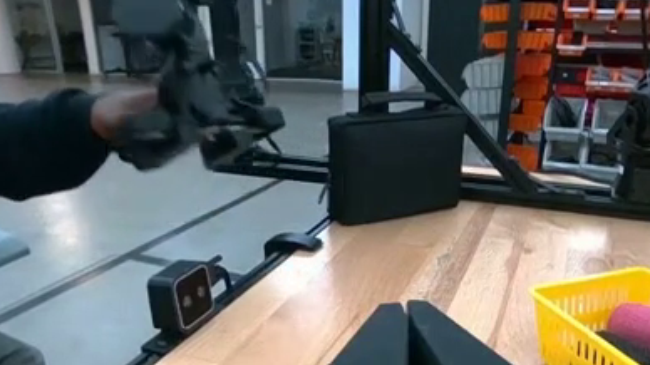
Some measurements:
Which is closer to the camera if you compare pixel (374, 27) and pixel (309, 71)? Pixel (374, 27)
Work out how far pixel (577, 143) is from pixel (340, 200). In inches, please. Roughly 78.0 inches
Depth to pixel (546, 246), please. In inches, please. Roughly 24.0 inches
At what distance from the camera does pixel (91, 258) appear, in inches? Roughly 92.7 inches
What's the camera depth reading for pixel (340, 200), in inches? Roughly 26.9 inches
Say which is more distant from the camera: pixel (577, 143) or pixel (562, 257). Pixel (577, 143)
How much distance lies between pixel (309, 71) and pixel (546, 246), point to point, in inches? Roughly 176.5 inches
